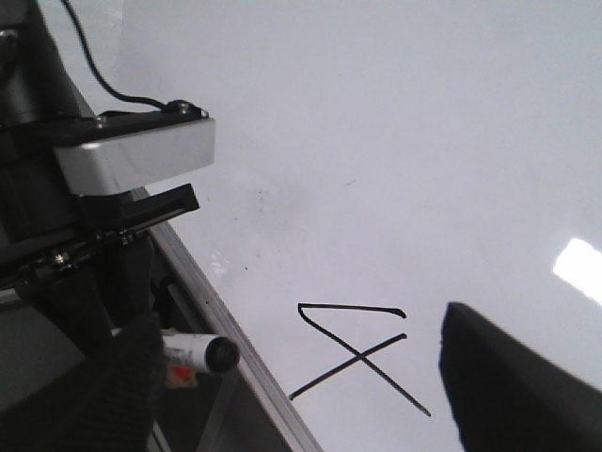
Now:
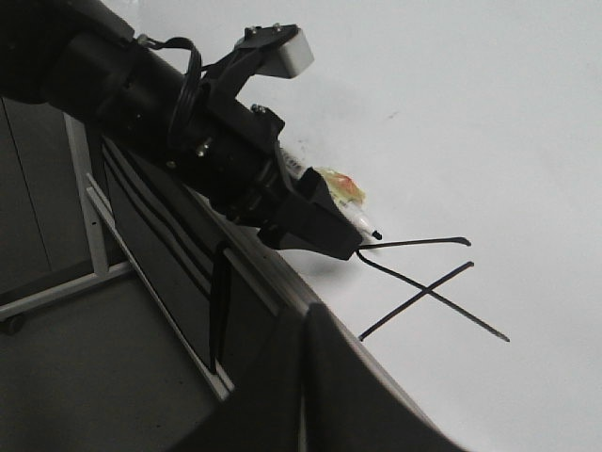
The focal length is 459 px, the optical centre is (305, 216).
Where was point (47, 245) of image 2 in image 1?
out of view
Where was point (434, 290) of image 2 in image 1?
[367, 357]
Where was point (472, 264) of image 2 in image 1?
[405, 336]
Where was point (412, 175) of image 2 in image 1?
[360, 242]
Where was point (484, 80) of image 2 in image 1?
[435, 165]
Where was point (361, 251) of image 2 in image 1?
[303, 309]
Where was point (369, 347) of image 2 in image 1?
[297, 406]
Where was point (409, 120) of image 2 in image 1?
[364, 190]
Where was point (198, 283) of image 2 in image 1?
hidden
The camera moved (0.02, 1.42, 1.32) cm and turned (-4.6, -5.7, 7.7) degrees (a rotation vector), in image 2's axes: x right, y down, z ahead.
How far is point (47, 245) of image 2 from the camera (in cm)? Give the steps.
In image 1: out of view, so can't triangulate
Estimated depth ~ 116.1 cm
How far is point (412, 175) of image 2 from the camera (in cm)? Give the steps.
In image 1: (360, 242)
Lens distortion: small
Without the rotation = (360, 242) rotated by (4.6, 5.7, -7.7) degrees = (407, 194)
Disparity in y = 194 - 175 = 19 px
Pixels from centre = 194 - 216 = -22 px
Depth = (focal length * move down - pixels from centre * move ahead) / disparity = (459 * 1.42 - (-22) * 1.32) / 19 = (651.78 - (-29.04)) / 19 = 680.82 / 19 = 35.8 cm
